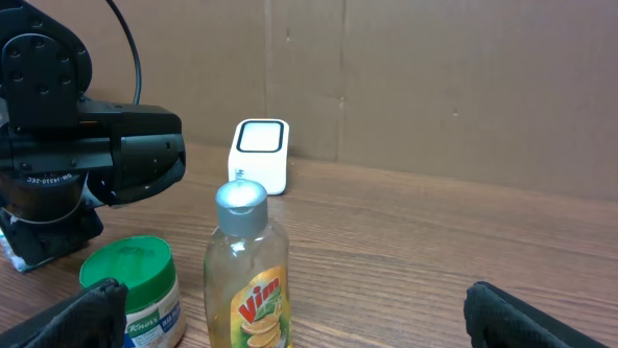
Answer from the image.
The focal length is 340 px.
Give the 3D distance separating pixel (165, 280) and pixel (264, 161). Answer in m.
~0.279 m.
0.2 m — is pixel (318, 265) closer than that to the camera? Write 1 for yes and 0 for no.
0
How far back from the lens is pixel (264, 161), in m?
~0.515 m.
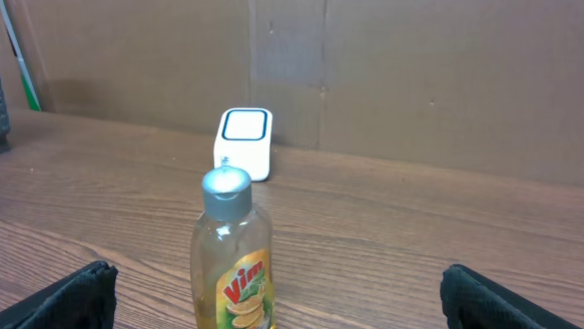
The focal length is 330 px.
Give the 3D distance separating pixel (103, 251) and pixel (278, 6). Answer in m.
~0.473 m.
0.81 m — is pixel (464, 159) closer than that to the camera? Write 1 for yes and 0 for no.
1
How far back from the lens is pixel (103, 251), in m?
~0.377 m.
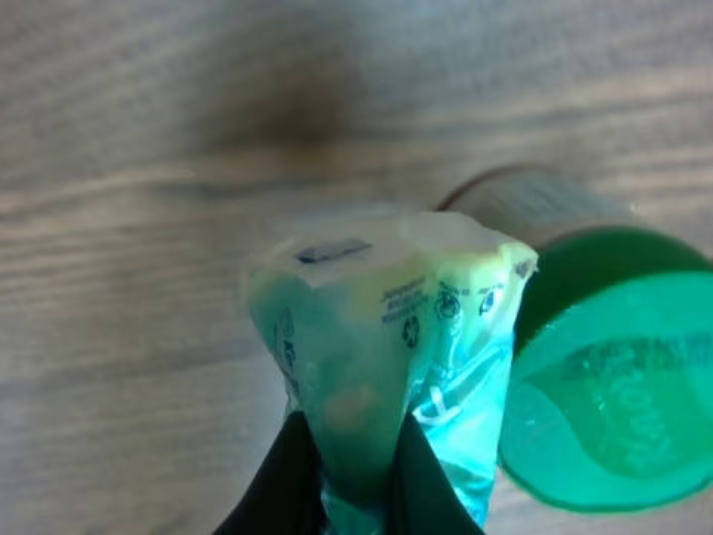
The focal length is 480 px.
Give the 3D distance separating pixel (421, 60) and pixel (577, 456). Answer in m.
~0.119 m.
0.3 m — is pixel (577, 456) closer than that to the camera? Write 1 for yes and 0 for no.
1
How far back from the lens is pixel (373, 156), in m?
~0.163 m.
